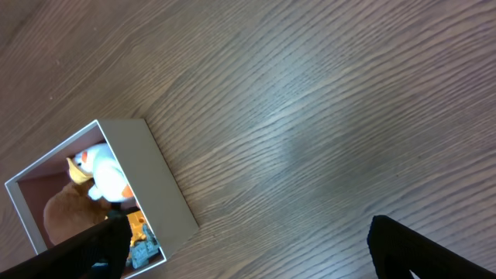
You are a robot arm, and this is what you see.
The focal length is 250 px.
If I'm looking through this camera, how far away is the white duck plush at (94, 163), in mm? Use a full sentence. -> The estimated depth of the white duck plush at (94, 163) from the camera is 351 mm.
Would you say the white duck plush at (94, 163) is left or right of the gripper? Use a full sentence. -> Relative to the end effector, the white duck plush at (94, 163) falls on the left.
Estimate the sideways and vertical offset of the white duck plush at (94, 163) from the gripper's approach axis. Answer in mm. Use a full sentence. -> The sideways and vertical offset from the gripper's axis to the white duck plush at (94, 163) is 214 mm left and 107 mm down.
